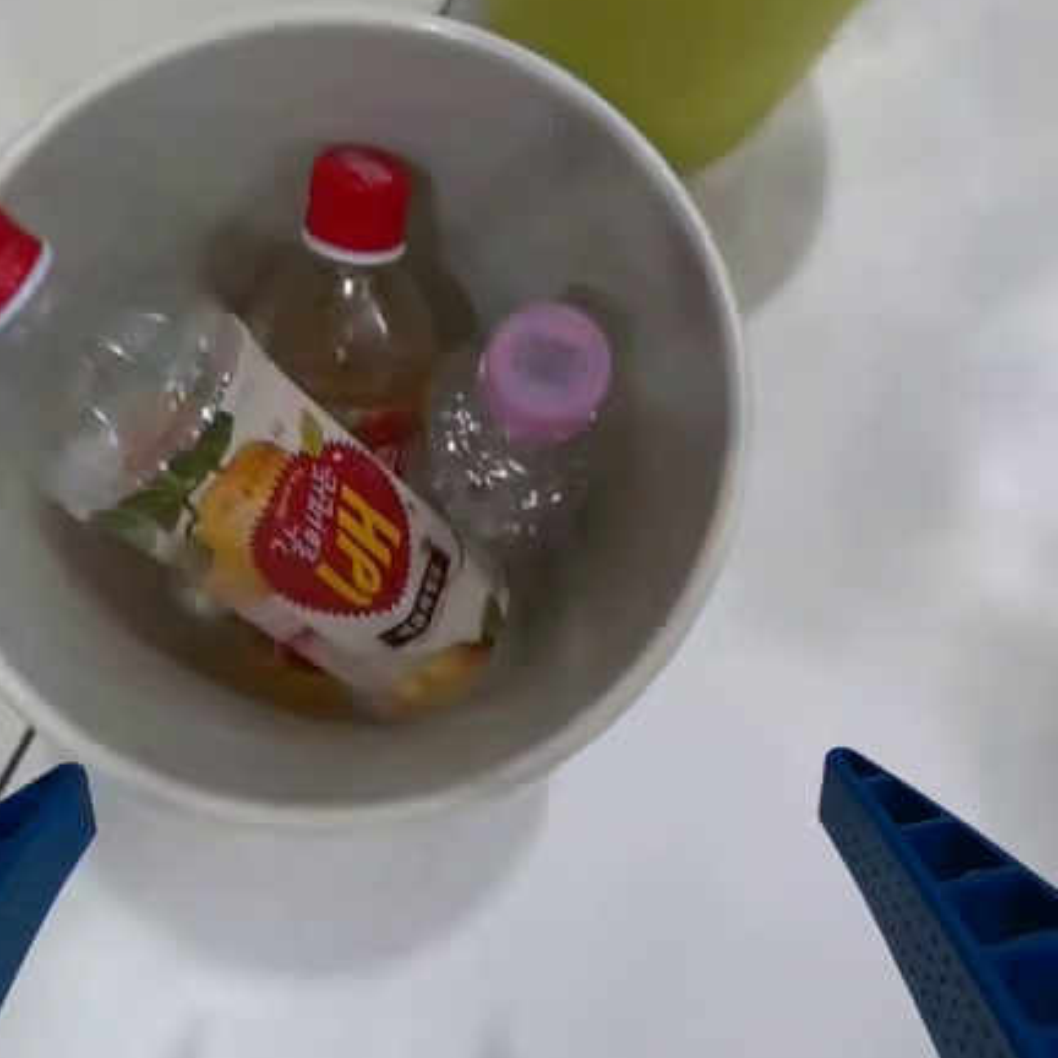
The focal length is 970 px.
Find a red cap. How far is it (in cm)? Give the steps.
Position in the image: (361, 202)
Opposite edges: (352, 252), (363, 147)
Size in pixels = √((363 - 352)² + (252 - 147)²) = 106 px
Actual size ≈ 3.0 cm
Depth = focal length · actual size / size in pixels = 970 · 3.0 / 106 = 27.5 cm
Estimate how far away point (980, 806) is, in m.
0.445
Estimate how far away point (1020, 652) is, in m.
0.458
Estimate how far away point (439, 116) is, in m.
0.271
